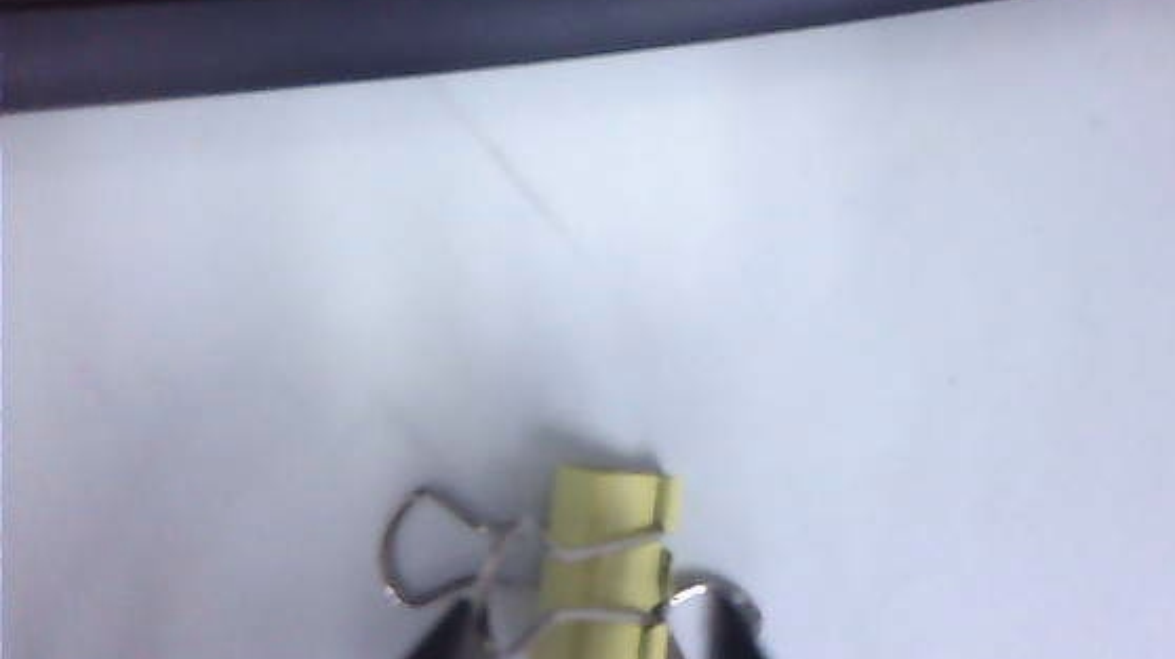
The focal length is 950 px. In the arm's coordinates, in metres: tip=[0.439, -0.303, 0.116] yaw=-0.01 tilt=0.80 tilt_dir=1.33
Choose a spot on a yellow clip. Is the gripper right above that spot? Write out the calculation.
Yellow clip: pixel (605, 580)
Where the gripper would land: (569, 599)
Gap right in the picture: about 0.004 m
Gap up in the picture: about 0.002 m
Picture right, in the arm's axes = (cos(yaw), sin(yaw)) = (cos(-0.01), sin(-0.01)) = (1.000, -0.010)
Picture up, in the arm's axes = (-sin(yaw), cos(yaw)) = (0.010, 1.000)
Move = gap right * picture right + gap up * picture up = 0.004 * (1.000, -0.010) + 0.002 * (0.010, 1.000) = (0.004, 0.002) m
Target = tip + move = (0.439, -0.303) + (0.004, 0.002) = (0.443, -0.301) m
Distance to move = sqrt(0.004^2 + 0.002^2) = 0.004 m
Lined up (within 0.02 m)? 0.004 < 0.02, so yes
